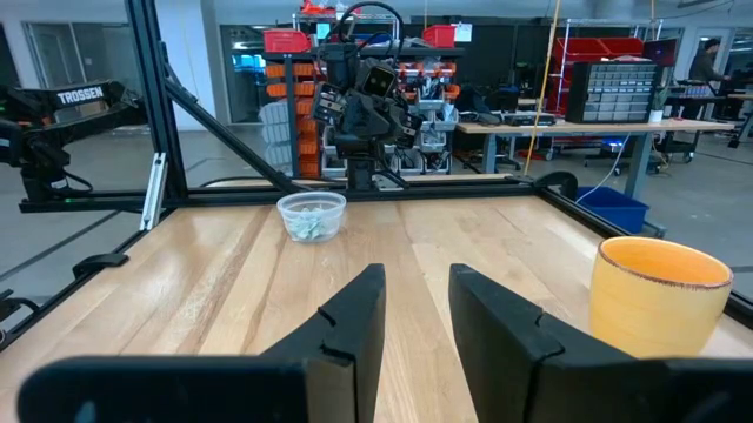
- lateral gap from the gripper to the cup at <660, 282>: 7.4 in to the right
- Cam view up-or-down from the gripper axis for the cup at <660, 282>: down
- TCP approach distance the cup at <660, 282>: 5.4 in
